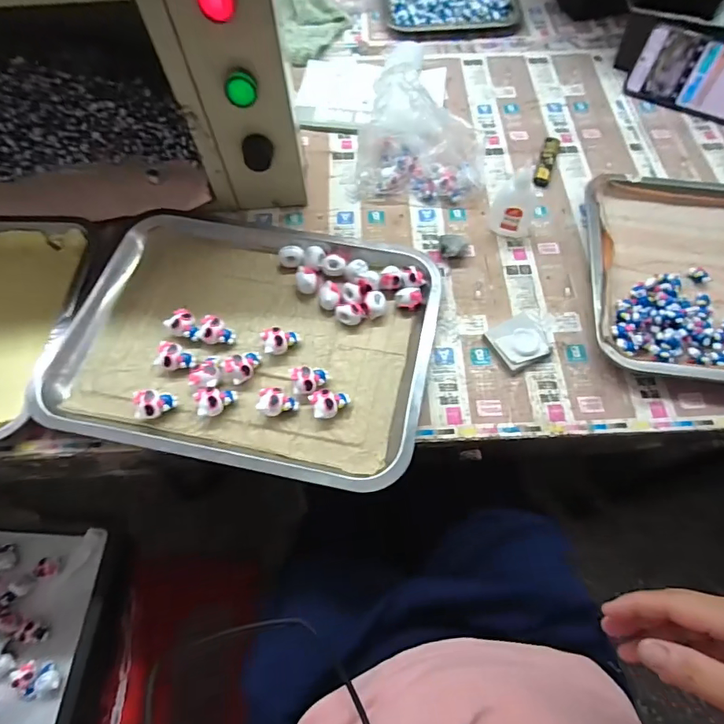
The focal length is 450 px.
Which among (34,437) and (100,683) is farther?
(100,683)

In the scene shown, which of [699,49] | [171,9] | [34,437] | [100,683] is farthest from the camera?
[699,49]

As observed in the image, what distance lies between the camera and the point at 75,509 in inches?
21.06

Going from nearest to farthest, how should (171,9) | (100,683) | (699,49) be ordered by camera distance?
(171,9), (100,683), (699,49)

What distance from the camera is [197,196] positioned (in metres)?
0.52

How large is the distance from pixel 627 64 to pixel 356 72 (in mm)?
363

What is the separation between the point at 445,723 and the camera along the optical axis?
30.2 cm

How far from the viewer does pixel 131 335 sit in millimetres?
455

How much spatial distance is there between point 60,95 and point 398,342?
51.0 cm

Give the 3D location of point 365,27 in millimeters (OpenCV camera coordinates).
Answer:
(7, -507, 705)

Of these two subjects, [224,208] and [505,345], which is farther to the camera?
[224,208]

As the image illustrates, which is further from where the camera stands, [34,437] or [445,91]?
[445,91]

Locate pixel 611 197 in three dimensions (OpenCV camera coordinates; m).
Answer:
(0.285, -0.186, 0.510)

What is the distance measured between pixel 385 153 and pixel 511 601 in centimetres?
50.7

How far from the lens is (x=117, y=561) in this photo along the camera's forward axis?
0.52 metres

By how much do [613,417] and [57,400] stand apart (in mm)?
509

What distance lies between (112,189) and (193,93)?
0.19m

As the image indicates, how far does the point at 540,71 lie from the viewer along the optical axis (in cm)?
63.8

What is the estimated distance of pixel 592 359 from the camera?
17.16 inches

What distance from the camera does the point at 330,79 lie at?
2.096ft

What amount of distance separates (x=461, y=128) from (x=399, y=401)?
0.33 metres

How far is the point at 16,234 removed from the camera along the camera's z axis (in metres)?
0.52

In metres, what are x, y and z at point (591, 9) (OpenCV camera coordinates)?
(0.342, -0.522, 0.679)
